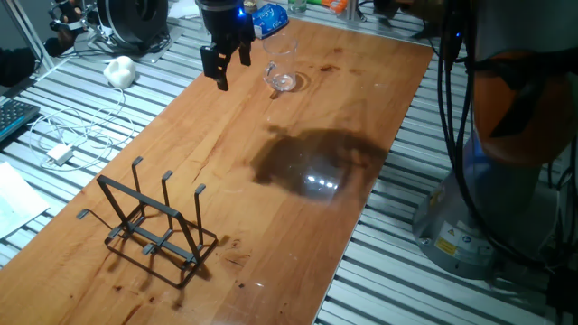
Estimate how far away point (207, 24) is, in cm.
72.5
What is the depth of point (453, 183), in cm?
69.3
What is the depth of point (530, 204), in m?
0.650
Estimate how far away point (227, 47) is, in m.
0.761
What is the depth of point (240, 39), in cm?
78.0
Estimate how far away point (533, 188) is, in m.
0.646
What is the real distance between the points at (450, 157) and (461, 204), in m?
0.087
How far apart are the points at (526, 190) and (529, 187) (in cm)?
0.7
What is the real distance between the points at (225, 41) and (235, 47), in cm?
3.9
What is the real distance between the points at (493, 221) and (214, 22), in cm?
56.7
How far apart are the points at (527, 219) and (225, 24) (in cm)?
59.3
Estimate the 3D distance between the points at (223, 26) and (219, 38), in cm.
2.6
